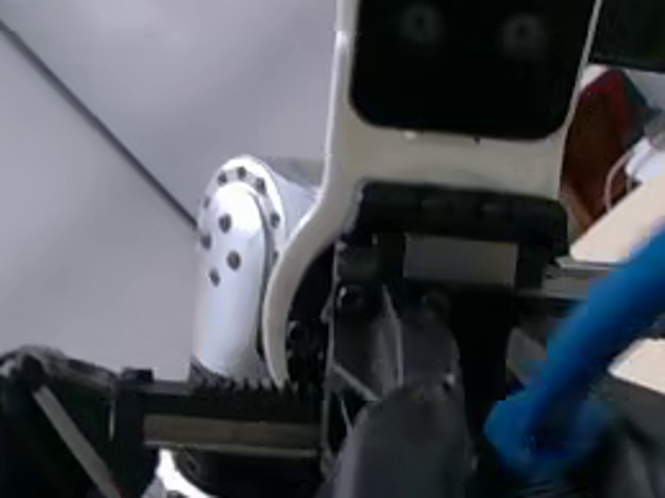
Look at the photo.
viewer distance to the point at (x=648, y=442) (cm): 8
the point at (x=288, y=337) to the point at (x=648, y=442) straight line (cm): 13
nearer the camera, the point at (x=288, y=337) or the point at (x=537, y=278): point at (x=537, y=278)
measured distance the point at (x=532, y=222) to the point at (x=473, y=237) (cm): 1
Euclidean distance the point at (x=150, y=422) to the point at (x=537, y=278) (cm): 7
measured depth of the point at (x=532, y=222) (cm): 17
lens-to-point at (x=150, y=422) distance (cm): 17
